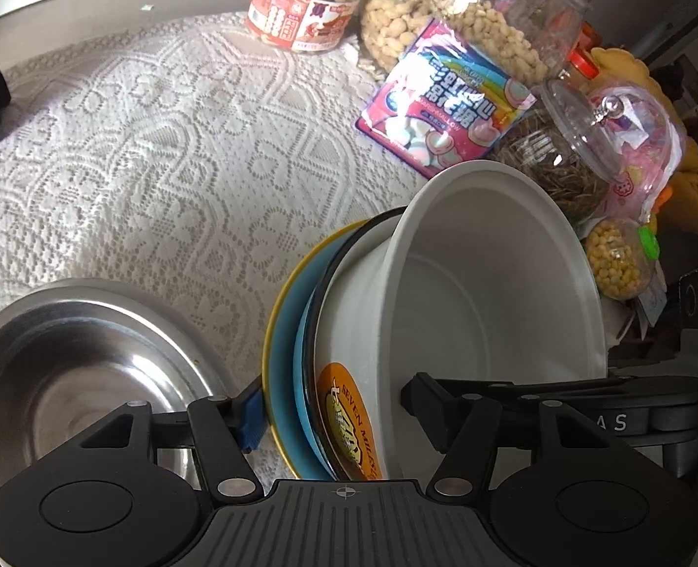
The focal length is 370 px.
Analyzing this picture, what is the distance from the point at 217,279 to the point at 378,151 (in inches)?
7.90

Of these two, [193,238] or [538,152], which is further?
[538,152]

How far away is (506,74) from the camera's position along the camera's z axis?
0.893 ft

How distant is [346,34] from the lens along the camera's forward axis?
0.393 metres

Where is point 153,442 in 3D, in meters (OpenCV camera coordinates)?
(-0.046, 0.037, 0.072)

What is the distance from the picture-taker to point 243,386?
9.00 inches

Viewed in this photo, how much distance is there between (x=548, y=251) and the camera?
0.148 metres

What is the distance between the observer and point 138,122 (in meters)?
0.258

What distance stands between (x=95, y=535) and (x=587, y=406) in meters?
0.142

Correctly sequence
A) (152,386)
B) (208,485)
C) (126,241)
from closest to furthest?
(208,485), (152,386), (126,241)

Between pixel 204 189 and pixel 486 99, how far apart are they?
259 mm

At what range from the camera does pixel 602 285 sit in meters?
0.303

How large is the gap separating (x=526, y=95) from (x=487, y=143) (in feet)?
0.210

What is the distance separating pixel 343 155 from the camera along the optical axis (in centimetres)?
32.7

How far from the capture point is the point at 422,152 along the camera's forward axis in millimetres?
343

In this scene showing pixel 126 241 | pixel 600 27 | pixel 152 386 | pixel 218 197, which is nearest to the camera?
pixel 152 386

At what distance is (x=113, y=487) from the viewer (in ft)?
0.166

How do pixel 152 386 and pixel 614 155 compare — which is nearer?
pixel 152 386

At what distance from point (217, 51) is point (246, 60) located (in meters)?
0.034

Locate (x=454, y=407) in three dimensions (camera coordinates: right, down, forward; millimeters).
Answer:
(32, 37, 104)

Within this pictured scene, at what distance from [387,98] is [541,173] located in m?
0.163

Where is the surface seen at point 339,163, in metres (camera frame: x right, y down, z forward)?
(-0.008, -0.109, 0.322)
